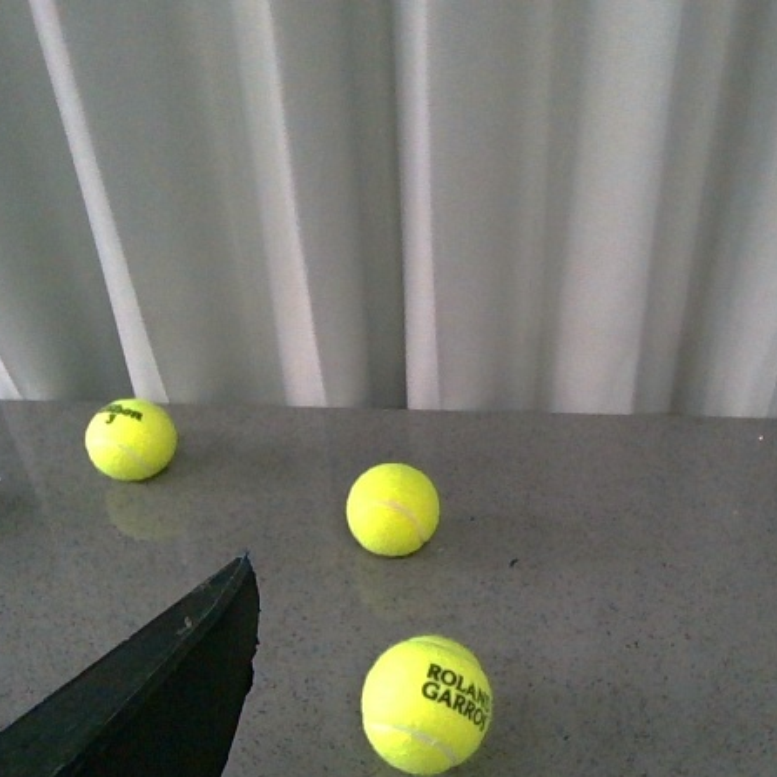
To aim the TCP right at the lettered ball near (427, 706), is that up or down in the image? Move down in the image.
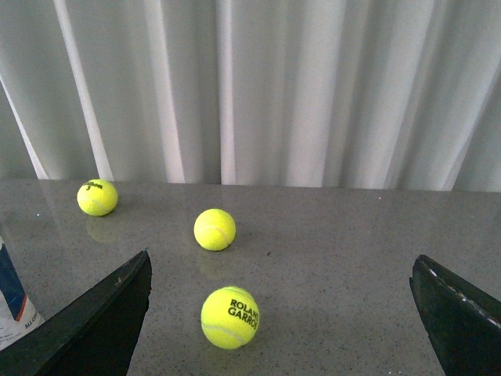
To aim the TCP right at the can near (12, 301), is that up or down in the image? Move down in the image.
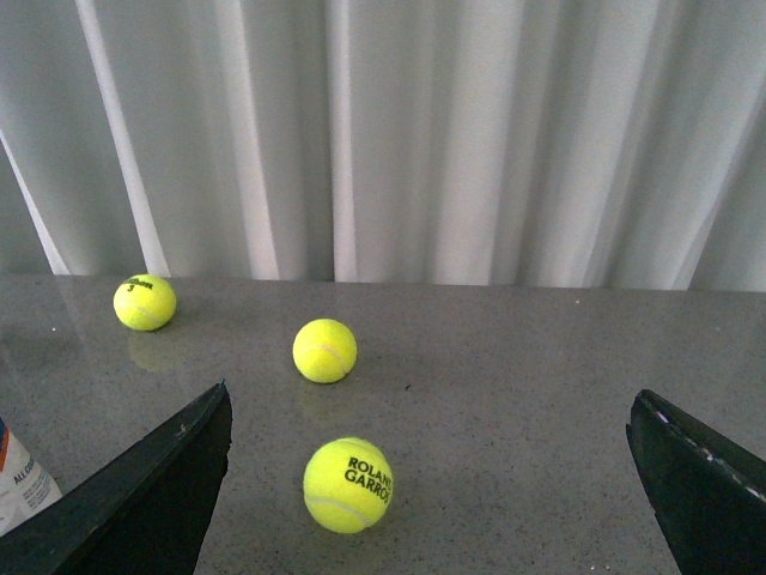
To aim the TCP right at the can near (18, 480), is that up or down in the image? Move down in the image.
